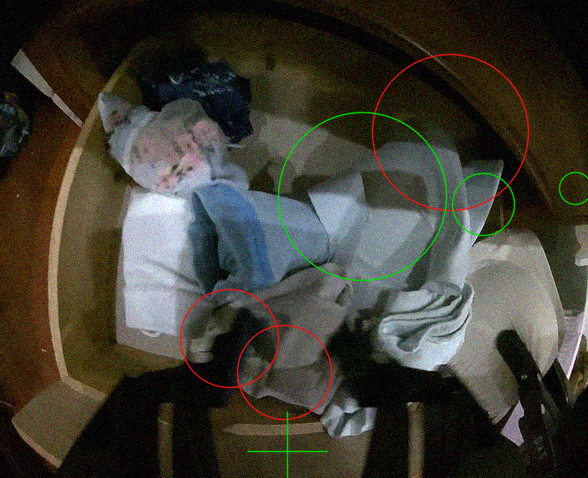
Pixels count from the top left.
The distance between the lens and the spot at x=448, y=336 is 11.0 cm.
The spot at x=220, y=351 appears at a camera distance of 8.0 cm.
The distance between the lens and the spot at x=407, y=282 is 13.1 cm.
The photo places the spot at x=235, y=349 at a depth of 8.2 cm.
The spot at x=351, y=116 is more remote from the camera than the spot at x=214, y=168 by 8.7 cm.
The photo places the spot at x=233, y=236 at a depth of 9.6 cm.
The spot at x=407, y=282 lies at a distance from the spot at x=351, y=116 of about 16.0 cm.
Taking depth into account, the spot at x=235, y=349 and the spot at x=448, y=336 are 12.6 cm apart.
